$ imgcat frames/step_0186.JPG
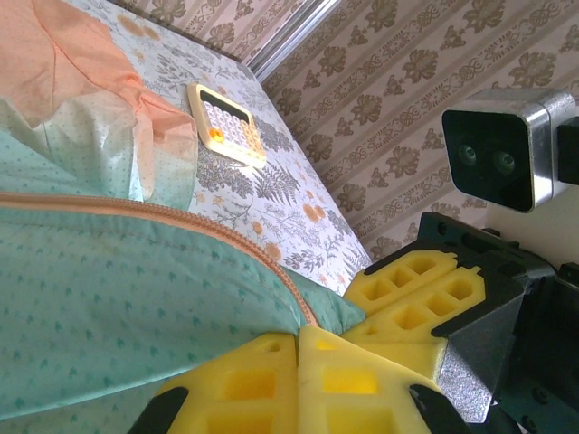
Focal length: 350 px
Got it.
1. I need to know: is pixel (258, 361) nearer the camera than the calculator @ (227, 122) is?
Yes.
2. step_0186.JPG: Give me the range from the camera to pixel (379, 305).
Estimated at 0.138 m.
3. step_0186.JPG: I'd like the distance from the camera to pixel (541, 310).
I'd say 0.139 m.
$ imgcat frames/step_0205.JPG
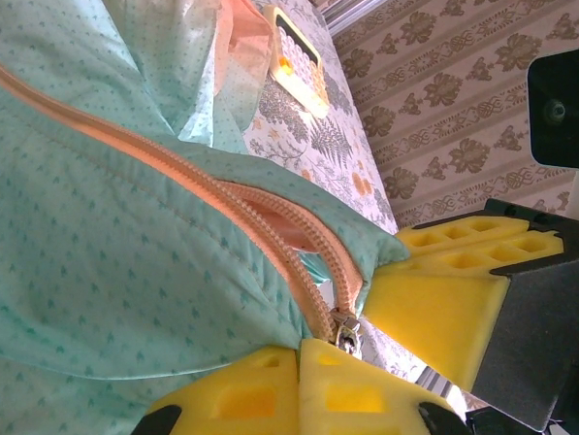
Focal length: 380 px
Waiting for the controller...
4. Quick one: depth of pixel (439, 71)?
Maybe 0.728 m.
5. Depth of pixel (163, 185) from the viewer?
Around 0.099 m.
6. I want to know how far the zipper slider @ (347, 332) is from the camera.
Roughly 0.095 m from the viewpoint.
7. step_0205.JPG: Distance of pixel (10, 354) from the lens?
The depth is 0.111 m.
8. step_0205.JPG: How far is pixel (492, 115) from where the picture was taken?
The depth is 0.676 m.
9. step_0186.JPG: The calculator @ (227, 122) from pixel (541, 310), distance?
That's roughly 0.477 m.
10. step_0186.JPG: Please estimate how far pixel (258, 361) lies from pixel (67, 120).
My estimate is 0.285 m.
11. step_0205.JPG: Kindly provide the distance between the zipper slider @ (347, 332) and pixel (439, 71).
My estimate is 0.758 m.
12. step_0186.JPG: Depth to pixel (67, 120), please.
Close to 0.275 m.
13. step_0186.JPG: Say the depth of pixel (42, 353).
0.105 m or so.
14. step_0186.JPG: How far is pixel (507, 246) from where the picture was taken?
About 0.153 m from the camera.
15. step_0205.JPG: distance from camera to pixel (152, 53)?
Its depth is about 0.262 m.
